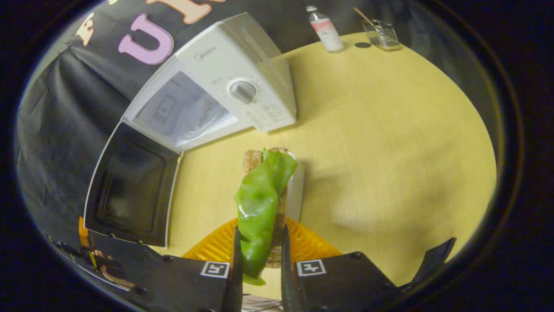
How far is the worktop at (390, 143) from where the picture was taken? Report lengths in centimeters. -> 21 centimeters
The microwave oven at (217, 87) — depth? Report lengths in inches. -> 8 inches
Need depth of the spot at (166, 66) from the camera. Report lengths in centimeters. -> 18 centimeters
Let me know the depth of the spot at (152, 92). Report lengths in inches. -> 9 inches
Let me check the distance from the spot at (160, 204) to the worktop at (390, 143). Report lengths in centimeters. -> 56 centimeters
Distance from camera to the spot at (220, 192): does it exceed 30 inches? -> no
